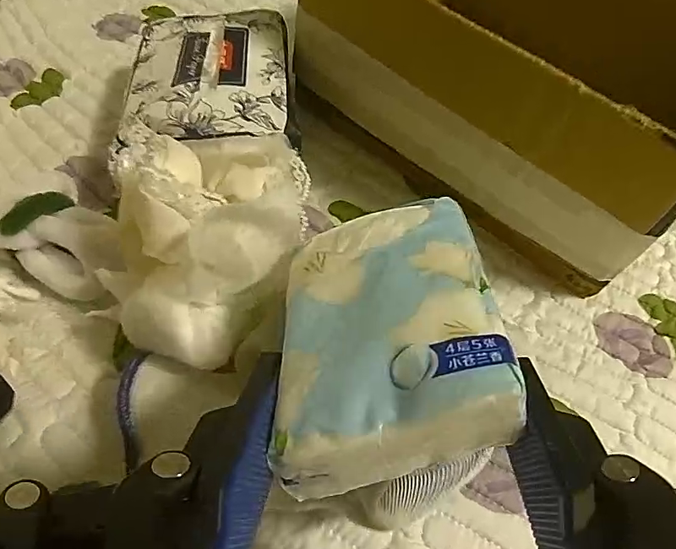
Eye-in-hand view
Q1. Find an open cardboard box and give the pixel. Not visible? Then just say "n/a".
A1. 524,71

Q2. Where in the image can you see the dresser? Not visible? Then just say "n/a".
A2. n/a

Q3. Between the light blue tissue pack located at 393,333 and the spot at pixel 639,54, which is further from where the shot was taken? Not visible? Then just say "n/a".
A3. The spot at pixel 639,54

